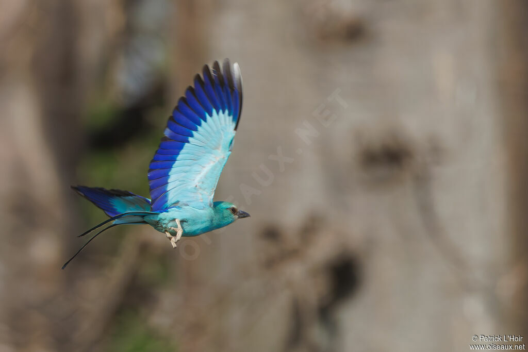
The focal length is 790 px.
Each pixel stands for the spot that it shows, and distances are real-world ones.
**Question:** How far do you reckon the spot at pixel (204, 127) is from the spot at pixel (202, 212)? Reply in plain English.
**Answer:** It comes to 0.2 meters.

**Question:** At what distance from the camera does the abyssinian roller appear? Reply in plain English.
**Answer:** 1.6 meters.

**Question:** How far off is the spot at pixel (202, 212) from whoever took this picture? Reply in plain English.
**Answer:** 1.5 meters from the camera.

